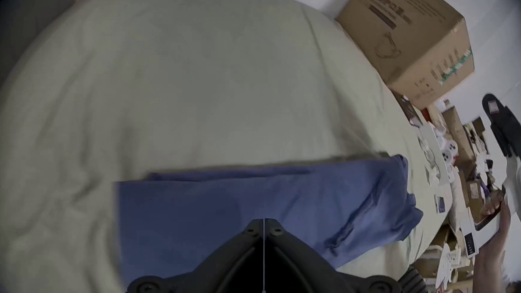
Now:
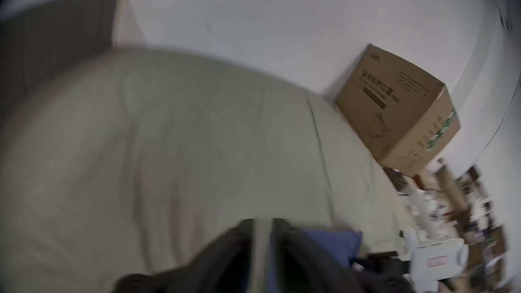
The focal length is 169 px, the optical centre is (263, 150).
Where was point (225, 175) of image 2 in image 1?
[192, 86]
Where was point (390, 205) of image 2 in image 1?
[402, 134]
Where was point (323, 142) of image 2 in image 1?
[325, 51]
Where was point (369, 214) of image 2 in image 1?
[382, 138]
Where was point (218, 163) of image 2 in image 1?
[183, 72]
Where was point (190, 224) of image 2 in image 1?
[143, 154]
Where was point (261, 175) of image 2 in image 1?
[243, 81]
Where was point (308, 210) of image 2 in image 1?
[309, 126]
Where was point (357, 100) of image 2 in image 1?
[362, 18]
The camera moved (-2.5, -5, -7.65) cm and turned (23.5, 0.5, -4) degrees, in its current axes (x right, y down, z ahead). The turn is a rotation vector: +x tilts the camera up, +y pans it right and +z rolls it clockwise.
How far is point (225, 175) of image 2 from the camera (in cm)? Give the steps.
Same point in image 1: (192, 86)
Lens distortion: too large to triangulate
Depth by eye ~ 29.6 cm
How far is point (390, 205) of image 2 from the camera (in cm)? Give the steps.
Same point in image 1: (402, 134)
Lens distortion: too large to triangulate
Depth by eye ~ 47.4 cm
